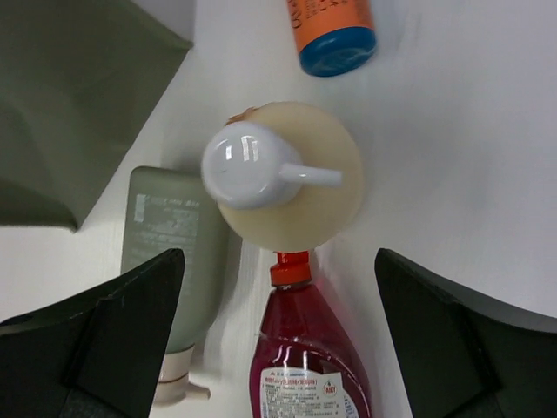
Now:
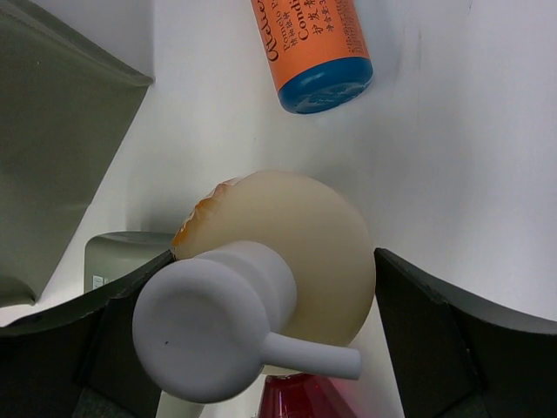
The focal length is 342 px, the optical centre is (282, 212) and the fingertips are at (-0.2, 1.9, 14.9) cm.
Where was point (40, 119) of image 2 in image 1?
[106, 64]
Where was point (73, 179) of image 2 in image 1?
[121, 122]
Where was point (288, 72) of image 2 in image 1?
[308, 37]
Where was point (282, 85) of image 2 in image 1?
[302, 48]
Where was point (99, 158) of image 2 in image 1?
[143, 108]
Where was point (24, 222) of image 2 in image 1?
[80, 153]
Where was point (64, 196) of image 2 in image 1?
[113, 135]
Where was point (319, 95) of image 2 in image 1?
[332, 58]
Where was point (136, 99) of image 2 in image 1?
[177, 60]
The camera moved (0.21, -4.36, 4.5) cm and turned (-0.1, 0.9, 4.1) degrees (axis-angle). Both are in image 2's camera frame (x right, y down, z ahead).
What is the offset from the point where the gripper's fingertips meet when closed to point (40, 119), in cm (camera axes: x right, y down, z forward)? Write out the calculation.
In image 1: (106, 64)
Lens distortion: small
With the camera's turn undone = (106, 64) rotated by (0.1, -0.9, -4.1) degrees = (89, 75)
Shift in x = 89 - 40 = 49 px
Pixels from centre = 89 - 282 = -193 px
Depth = (focal length * move right - pixels from centre * move ahead) / shift = (342 * 0.21 - (-193) * 4.5) / 49 = (71.82 - (-868.5)) / 49 = 940.32 / 49 = 19.2 cm
Right of the camera ≈ -13.8 cm
Down from the camera ≈ -5.3 cm
Offset = (right, down, depth) - fingertips = (-13.8, -5.3, 19.2) - (-0.2, 1.9, 14.9) = (-13.6, -7.2, 4.3) cm
Would closing now pinch that exact spot? no
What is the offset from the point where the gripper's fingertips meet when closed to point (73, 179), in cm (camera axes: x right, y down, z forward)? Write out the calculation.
In image 1: (121, 122)
Lens distortion: small
With the camera's turn undone = (121, 122) rotated by (0.1, -0.9, -4.1) degrees = (108, 133)
Shift in y = 133 - 179 = -46 px
Pixels from centre = 133 - 212 = -79 px
Depth = (focal length * move down - pixels from centre * move ahead) / shift = (342 * (-4.36) - (-79) * 4.5) / (-46) = (-1491.12 - (-355.5)) / (-46) = -1135.62 / (-46) = 24.7 cm
Right of the camera ≈ -15.3 cm
Down from the camera ≈ -2.4 cm
Offset = (right, down, depth) - fingertips = (-15.3, -2.4, 24.7) - (-0.2, 1.9, 14.9) = (-15.1, -4.3, 9.8) cm
Would closing now pinch that exact spot? no
